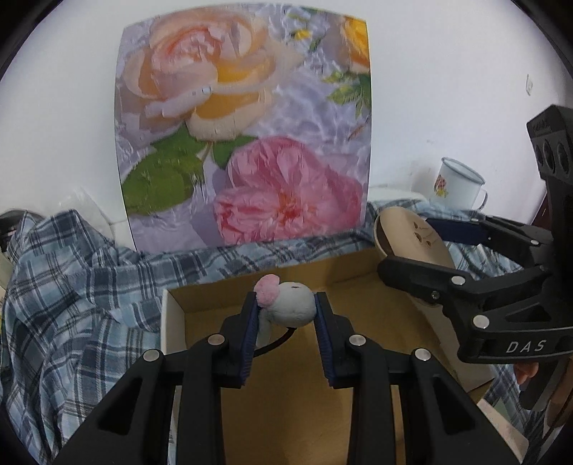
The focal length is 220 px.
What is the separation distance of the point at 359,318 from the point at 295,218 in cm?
13.2

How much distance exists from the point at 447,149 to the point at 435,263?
17.89 inches

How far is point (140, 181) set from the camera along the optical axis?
19.3 centimetres

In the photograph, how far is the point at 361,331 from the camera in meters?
0.180

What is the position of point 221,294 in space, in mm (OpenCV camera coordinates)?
(-55, 46, 179)

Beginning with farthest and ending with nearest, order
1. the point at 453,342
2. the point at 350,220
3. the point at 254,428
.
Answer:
the point at 350,220 > the point at 453,342 > the point at 254,428

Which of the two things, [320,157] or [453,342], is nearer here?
[453,342]

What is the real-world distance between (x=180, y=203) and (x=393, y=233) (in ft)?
0.673

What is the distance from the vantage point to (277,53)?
0.549ft

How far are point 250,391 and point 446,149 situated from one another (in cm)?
58.7

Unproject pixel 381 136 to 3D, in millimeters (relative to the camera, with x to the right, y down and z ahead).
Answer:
(171, -188, 337)

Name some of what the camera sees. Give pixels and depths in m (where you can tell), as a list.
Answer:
- plaid shirt [72,286]
- open cardboard box [358,286]: 0.217 m
- small grey-and-pink plush toy [292,304]: 0.104 m

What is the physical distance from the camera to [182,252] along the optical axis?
9.20 inches

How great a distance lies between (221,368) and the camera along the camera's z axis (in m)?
0.065

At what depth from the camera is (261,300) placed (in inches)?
4.21

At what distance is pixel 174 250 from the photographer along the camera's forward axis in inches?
9.28

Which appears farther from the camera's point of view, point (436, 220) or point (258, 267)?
point (258, 267)

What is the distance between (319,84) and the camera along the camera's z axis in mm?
192
